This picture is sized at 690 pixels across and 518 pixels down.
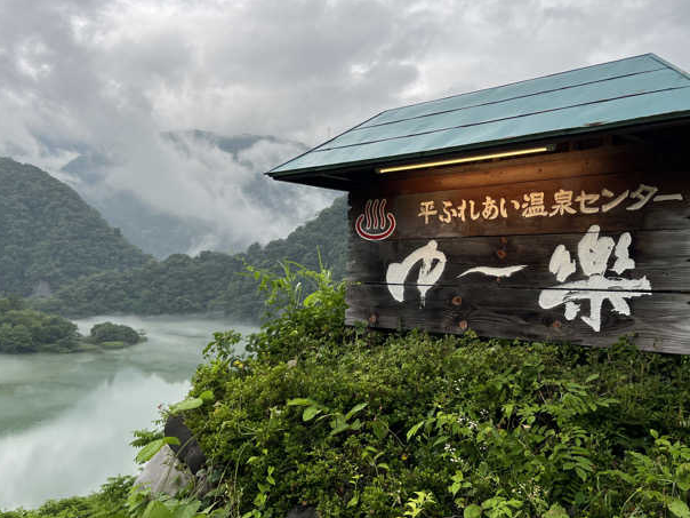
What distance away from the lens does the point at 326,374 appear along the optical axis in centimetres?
377

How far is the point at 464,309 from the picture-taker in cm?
442

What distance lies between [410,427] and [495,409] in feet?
1.96

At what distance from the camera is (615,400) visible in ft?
9.18

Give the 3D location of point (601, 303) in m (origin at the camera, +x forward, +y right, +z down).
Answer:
(3.62, 2.13, 0.37)

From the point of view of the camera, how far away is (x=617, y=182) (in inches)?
142

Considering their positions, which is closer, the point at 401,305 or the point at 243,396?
the point at 243,396

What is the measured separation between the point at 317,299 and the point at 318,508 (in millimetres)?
3295

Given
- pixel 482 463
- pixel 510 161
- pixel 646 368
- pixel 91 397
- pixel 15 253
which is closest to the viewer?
pixel 482 463

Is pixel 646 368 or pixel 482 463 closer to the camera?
pixel 482 463

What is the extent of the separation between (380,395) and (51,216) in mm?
90607

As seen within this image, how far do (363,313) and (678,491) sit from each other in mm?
3419

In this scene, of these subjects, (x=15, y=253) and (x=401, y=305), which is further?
(x=15, y=253)

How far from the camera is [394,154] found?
4.21 metres

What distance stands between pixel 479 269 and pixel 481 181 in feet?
2.86

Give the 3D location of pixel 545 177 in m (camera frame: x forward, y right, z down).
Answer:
(4.00, 1.84, -0.74)

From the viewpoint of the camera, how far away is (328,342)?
507 cm

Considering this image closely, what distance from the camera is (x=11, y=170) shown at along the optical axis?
277 feet

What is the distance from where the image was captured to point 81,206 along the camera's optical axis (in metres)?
82.1

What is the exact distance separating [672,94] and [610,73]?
1.09 metres

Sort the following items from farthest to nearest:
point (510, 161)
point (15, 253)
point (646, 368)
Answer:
point (15, 253)
point (510, 161)
point (646, 368)

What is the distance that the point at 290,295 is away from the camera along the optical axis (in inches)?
221

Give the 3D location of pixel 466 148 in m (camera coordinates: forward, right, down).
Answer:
(3.67, 1.02, -0.92)
